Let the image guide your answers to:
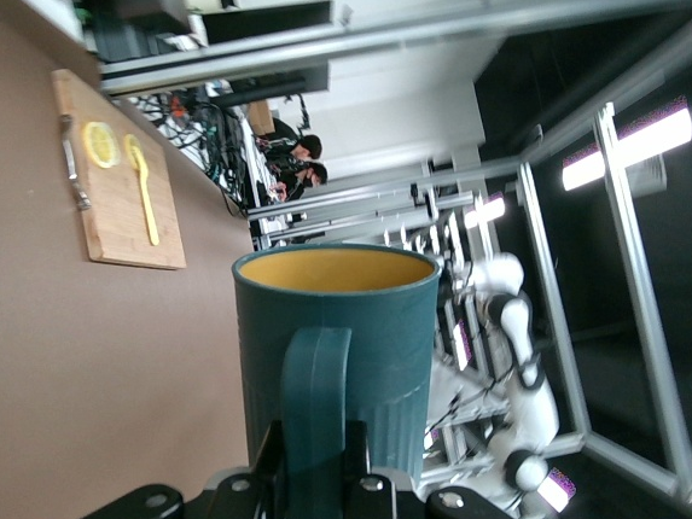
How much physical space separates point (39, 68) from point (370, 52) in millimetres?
440

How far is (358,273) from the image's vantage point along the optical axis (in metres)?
0.206

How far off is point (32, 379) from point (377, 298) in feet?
1.346

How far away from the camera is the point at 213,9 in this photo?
3.420 feet

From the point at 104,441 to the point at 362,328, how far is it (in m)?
0.493

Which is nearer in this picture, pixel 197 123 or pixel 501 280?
pixel 501 280

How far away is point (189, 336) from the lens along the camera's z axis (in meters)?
0.879

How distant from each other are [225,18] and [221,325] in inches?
28.76

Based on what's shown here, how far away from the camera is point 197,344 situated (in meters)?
0.920

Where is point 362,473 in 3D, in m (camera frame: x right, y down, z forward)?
(0.005, 0.057, 0.123)

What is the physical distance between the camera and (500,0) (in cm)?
72.2

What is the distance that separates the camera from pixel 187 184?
109.0 cm

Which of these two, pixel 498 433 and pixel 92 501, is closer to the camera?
pixel 92 501

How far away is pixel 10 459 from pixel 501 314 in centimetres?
90.6

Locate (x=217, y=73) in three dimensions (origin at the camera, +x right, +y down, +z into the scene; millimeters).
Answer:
(-189, -276, 696)

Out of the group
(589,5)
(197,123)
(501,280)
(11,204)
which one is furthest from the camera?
(197,123)

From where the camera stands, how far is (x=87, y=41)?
0.691 metres

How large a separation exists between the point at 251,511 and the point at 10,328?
15.93 inches

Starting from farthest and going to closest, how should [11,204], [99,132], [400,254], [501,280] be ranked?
[501,280], [99,132], [11,204], [400,254]

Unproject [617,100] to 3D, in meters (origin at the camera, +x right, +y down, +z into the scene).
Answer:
(0.724, -0.422, 1.244)

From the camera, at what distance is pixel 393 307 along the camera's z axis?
0.483 ft

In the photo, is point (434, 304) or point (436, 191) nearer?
point (434, 304)

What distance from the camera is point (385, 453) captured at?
15.7cm
